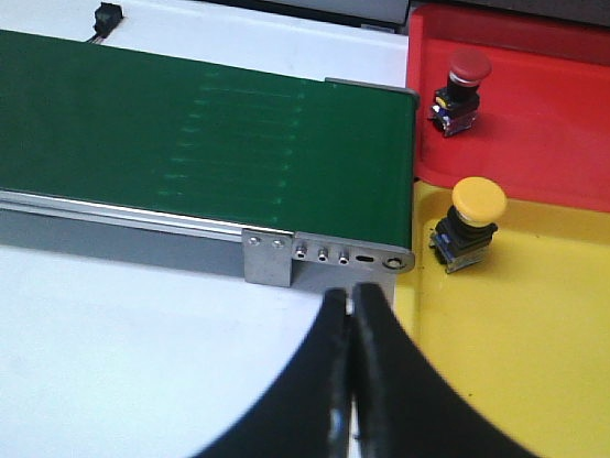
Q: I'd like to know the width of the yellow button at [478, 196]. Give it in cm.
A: 3.6 cm
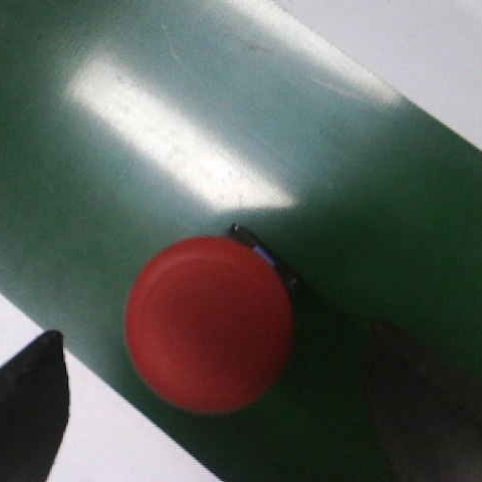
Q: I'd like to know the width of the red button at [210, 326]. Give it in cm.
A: 4.3 cm
